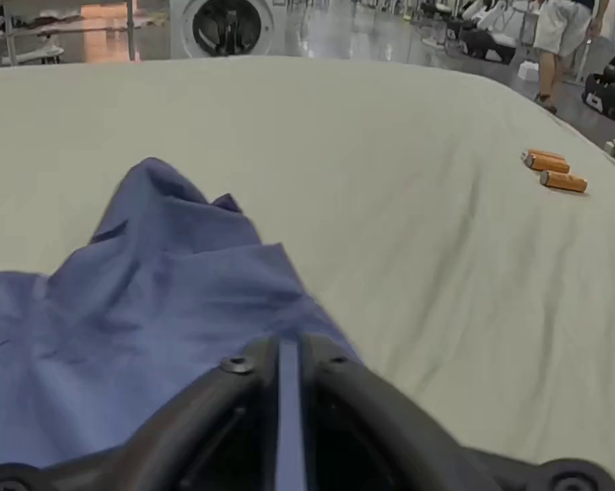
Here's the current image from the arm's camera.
Prompt: What's the range from the camera to point (110, 184) (centimeters)?
Response: 36.3 cm

Prompt: Which object lies further away from the lens, point (242, 90) or point (236, 232)?
Response: point (242, 90)

Prompt: Compared with point (435, 374), is point (116, 70) farther from the camera?
Response: yes

Prompt: I'd like the distance from the camera to point (40, 198). Report lengths in centimeters.
Response: 33.0 cm

Prompt: From this vantage point, how far off is point (11, 214) (centimeters)?
Response: 30.5 cm

